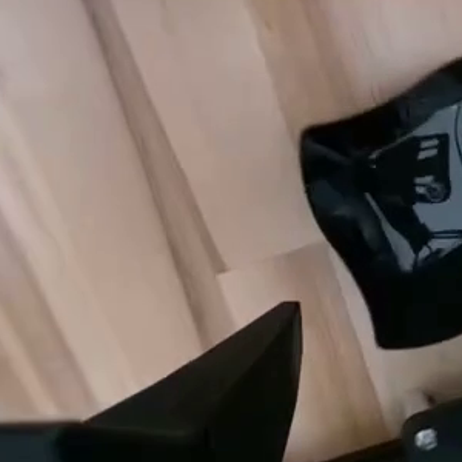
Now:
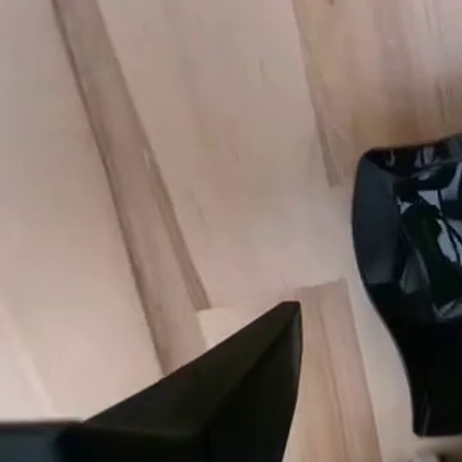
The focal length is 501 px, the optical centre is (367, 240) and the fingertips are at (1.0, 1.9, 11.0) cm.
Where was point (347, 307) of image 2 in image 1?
[328, 262]
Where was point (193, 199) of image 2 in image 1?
[206, 188]
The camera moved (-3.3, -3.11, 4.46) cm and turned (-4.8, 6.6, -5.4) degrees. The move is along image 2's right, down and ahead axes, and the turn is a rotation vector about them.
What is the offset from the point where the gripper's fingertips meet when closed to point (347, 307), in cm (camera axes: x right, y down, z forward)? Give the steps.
In image 1: (328, 262)
Lens distortion: small
Corrected for the turn = (328, 262) rotated by (4.8, -6.6, 5.4) degrees = (269, 213)
Disparity in y = 213 - 307 = -94 px
Pixels from centre = 213 - 240 = -27 px
Depth = (focal length · move down - pixels from centre · move ahead) / disparity = (501 · (-3.11) - (-27) · 4.46) / (-94) = (-1558.11 - (-120.42)) / (-94) = -1437.69 / (-94) = 15.3 cm
Right of the camera = (x - centre x) · depth / focal length = (347 - 367) · 15.3 / 501 = -0.6 cm
Down from the camera = (y - centre y) · depth / focal length = (307 - 240) · 15.3 / 501 = 2.0 cm
From the fingertips = (right, down, depth) - fingertips = (-0.6, 2.0, 15.3) - (1.0, 1.9, 11.0) = (-1.6, 0.1, 4.3) cm
Would the fingertips close on that exact spot? no
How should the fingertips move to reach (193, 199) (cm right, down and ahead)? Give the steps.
In image 1: (206, 188)
Lens distortion: small
Corrected for the turn = (206, 188) rotated by (4.8, -6.6, 5.4) degrees = (145, 123)
Disparity in y = 123 - 199 = -76 px
Pixels from centre = 123 - 240 = -117 px
Depth = (focal length · move down - pixels from centre · move ahead) / disparity = (501 · (-3.11) - (-117) · 4.46) / (-76) = (-1558.11 - (-521.82)) / (-76) = -1036.29 / (-76) = 13.6 cm
Right of the camera = (x - centre x) · depth / focal length = (193 - 367) · 13.6 / 501 = -4.7 cm
Down from the camera = (y - centre y) · depth / focal length = (199 - 240) · 13.6 / 501 = -1.1 cm
From the fingertips = (right, down, depth) - fingertips = (-4.7, -1.1, 13.6) - (1.0, 1.9, 11.0) = (-5.7, -3.0, 2.6) cm
Would the fingertips close on that exact spot? no
